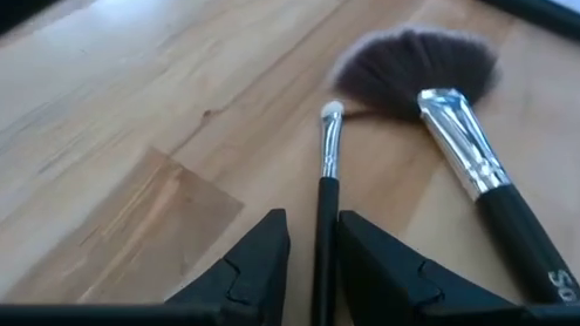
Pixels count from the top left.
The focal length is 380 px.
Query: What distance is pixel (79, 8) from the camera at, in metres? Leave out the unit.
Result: 0.156
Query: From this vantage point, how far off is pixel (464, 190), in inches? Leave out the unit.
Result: 4.6
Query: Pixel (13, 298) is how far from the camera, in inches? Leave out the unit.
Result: 3.5
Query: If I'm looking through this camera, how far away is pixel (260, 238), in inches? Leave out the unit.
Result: 3.4
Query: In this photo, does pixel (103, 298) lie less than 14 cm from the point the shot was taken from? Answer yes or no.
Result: yes
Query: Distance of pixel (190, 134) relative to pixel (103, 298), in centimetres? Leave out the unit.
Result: 5.3
